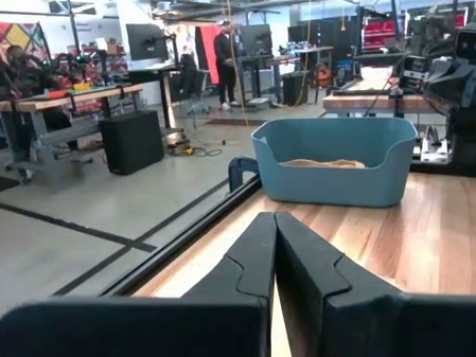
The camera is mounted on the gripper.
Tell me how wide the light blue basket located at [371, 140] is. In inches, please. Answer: About 9.7 inches.
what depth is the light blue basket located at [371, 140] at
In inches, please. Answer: Looks like 26.8 inches.
